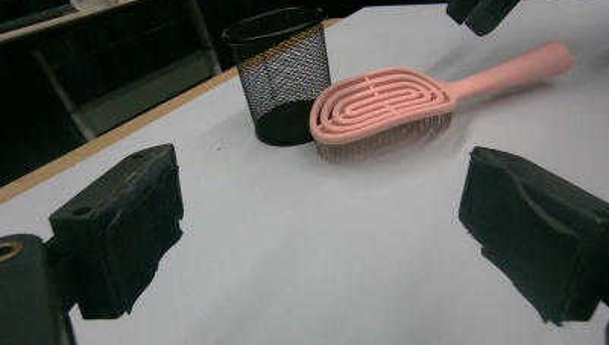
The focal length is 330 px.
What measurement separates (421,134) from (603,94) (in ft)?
0.497

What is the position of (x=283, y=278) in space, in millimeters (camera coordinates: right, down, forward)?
(-12, 62, 191)

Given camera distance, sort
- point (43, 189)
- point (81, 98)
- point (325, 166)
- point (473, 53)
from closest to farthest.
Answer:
point (325, 166), point (43, 189), point (473, 53), point (81, 98)

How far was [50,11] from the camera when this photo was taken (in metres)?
1.185

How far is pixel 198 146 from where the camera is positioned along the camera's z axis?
0.339 meters

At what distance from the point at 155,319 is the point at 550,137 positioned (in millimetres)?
294

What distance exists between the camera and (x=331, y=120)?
0.877 ft

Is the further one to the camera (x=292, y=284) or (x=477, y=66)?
(x=477, y=66)

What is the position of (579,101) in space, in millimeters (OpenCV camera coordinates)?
(227, -59, 275)

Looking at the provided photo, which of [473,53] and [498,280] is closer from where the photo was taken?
[498,280]

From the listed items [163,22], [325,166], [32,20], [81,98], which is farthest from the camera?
[163,22]

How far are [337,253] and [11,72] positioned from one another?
64.42 inches

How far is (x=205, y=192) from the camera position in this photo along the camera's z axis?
273mm

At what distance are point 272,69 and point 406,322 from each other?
0.201m

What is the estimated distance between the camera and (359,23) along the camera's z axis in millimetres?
590

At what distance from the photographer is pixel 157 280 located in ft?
0.677

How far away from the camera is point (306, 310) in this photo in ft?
0.565

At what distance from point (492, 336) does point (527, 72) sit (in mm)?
231

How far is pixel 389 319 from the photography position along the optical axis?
161 millimetres

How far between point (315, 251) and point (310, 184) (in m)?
0.065

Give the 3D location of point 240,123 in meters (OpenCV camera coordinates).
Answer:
(-0.071, -0.054, 0.363)

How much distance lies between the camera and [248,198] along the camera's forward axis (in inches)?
10.05
